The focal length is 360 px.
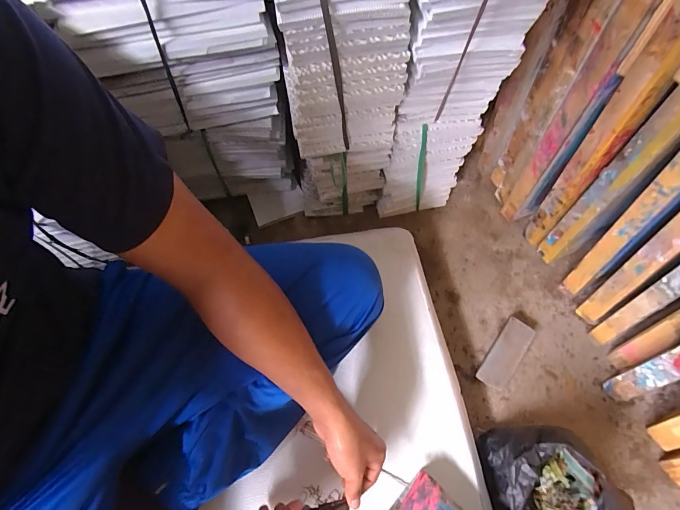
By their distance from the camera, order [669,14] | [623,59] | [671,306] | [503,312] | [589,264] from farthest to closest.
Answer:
[503,312] > [589,264] > [671,306] > [623,59] > [669,14]

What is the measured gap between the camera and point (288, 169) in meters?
0.768

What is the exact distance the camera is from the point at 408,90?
0.527 meters

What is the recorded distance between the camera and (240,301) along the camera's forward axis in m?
0.396

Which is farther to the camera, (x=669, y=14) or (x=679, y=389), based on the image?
(x=679, y=389)

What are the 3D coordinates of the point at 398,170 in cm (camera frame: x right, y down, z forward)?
(11.2, -16.1, 67.9)

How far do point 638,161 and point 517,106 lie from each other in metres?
0.246

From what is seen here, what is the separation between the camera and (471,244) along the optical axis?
76.8 centimetres

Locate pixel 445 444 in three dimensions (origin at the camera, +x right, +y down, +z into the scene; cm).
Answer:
(15.9, 28.7, 54.0)

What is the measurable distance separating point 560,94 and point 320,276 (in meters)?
0.469

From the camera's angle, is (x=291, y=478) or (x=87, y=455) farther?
(x=291, y=478)

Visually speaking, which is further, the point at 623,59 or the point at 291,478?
the point at 291,478

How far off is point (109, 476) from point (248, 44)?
582mm

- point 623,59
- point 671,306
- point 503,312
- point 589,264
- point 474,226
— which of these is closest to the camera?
point 623,59

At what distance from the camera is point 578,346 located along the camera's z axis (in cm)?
67.3

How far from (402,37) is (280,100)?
0.734 ft

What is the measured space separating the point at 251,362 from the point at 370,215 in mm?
454

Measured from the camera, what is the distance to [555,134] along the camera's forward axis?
1.887 ft

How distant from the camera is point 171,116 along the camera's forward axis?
1.848 feet

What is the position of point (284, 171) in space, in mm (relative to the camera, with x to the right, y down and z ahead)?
(-118, -176, 751)

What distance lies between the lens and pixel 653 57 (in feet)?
1.381

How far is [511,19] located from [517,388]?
58.4 cm

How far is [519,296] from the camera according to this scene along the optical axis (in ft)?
2.330
